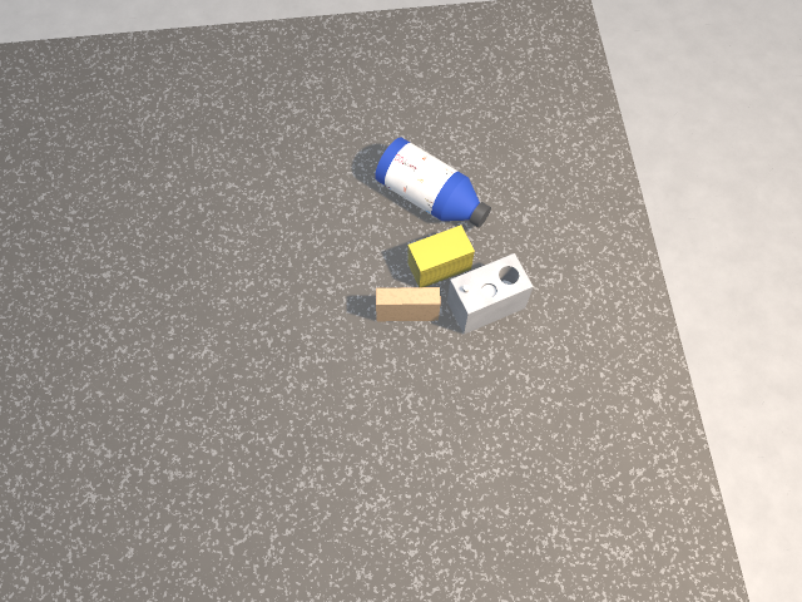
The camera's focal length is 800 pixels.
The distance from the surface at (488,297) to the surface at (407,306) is 9.4 cm.
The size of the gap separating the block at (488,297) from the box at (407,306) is 1.2 cm.
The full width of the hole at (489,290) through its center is 1.9 cm.
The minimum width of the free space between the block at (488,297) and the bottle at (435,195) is 6.4 cm.
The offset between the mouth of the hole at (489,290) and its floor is 0.4 cm.
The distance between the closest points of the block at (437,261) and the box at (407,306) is 2.1 cm.
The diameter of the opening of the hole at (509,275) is 2.4 cm.
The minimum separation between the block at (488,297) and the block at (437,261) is 2.7 cm.
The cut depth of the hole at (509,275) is 4.1 cm.
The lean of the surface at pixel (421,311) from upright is 0 deg.
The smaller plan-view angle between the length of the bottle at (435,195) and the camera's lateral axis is 35 deg.
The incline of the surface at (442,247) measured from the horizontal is 0 deg.
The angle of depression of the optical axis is 67 deg.
